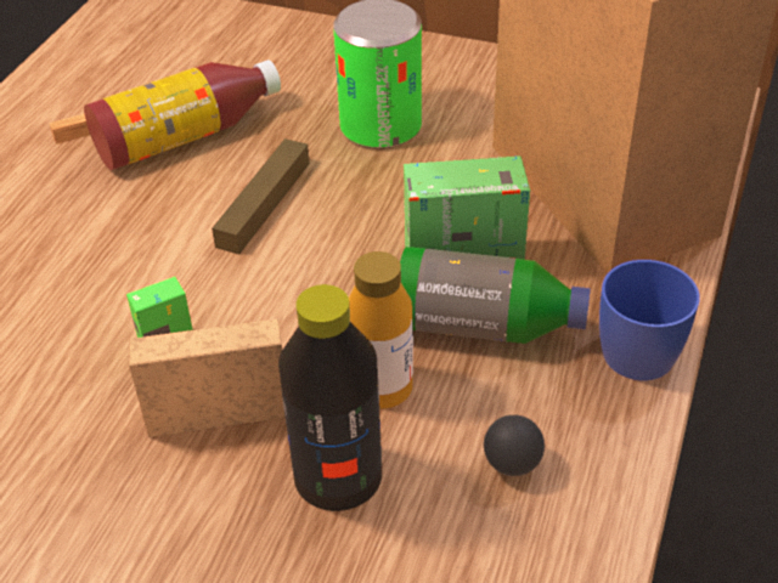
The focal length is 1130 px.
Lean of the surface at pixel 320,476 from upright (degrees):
0
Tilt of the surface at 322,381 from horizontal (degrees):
63
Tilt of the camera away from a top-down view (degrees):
46
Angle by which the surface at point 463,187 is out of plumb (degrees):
89
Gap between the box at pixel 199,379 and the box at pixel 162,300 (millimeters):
46
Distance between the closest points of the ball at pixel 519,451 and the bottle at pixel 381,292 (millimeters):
70
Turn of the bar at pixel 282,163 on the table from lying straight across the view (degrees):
67
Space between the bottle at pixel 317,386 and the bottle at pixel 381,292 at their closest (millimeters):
31
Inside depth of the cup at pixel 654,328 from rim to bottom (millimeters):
57
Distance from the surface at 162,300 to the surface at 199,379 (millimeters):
80
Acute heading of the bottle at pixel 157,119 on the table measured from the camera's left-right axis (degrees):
32
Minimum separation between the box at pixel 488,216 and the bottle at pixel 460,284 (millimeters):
5
